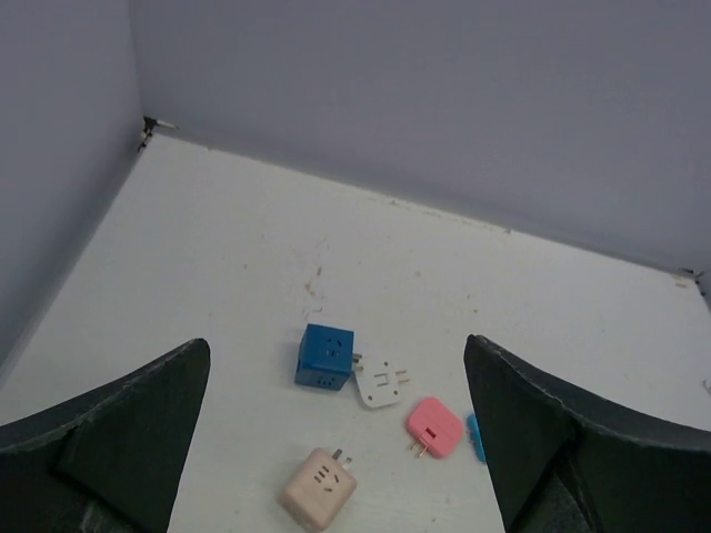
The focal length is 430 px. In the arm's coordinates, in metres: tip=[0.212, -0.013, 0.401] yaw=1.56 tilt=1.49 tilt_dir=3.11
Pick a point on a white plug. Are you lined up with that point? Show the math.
White plug: at (319, 489)
Going straight down, the gripper lands at: (248, 511)
Gap right in the image ≈ 0.061 m
Gap up in the image ≈ 0.015 m
Image right, in the arm's axes = (cos(yaw), sin(yaw)) = (cos(1.56), sin(1.56)) = (0.011, 1.000)
Image up, in the arm's axes = (-sin(yaw), cos(yaw)) = (-1.000, 0.011)
Move = gap right × image right + gap up × image up = 0.061 × (0.011, 1.000) + 0.015 × (-1.000, 0.011) = (-0.014, 0.061) m
Target = tip + move = (0.212, -0.013) + (-0.014, 0.061) = (0.198, 0.048) m
Length of the move = √((-0.014)² + 0.061²) = 0.063 m
Lined up (within 0.02 m)? 0.063 ≥ 0.02, so no
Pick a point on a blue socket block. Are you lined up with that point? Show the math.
Blue socket block: at (324, 366)
Going straight down, the gripper lands at: (248, 511)
Gap right in the image ≈ 0.059 m
Gap up in the image ≈ 0.143 m
Image right, in the arm's axes = (cos(yaw), sin(yaw)) = (cos(1.56), sin(1.56)) = (0.011, 1.000)
Image up, in the arm's axes = (-sin(yaw), cos(yaw)) = (-1.000, 0.011)
Move = gap right × image right + gap up × image up = 0.059 × (0.011, 1.000) + 0.143 × (-1.000, 0.011) = (-0.142, 0.061) m
Target = tip + move = (0.212, -0.013) + (-0.142, 0.061) = (0.070, 0.048) m
Length of the move = √((-0.142)² + 0.061²) = 0.155 m
Lined up (within 0.02 m)? 0.155 ≥ 0.02, so no
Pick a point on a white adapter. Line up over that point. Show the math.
White adapter: at (379, 376)
Going straight down, the gripper lands at: (248, 511)
Gap right in the image ≈ 0.140 m
Gap up in the image ≈ 0.158 m
Image right, in the arm's axes = (cos(yaw), sin(yaw)) = (cos(1.56), sin(1.56)) = (0.011, 1.000)
Image up, in the arm's axes = (-sin(yaw), cos(yaw)) = (-1.000, 0.011)
Move = gap right × image right + gap up × image up = 0.140 × (0.011, 1.000) + 0.158 × (-1.000, 0.011) = (-0.156, 0.142) m
Target = tip + move = (0.212, -0.013) + (-0.156, 0.142) = (0.056, 0.129) m
Length of the move = √((-0.156)² + 0.142²) = 0.211 m
Lined up before the move (within 0.02 m)? 0.211 ≥ 0.02, so no
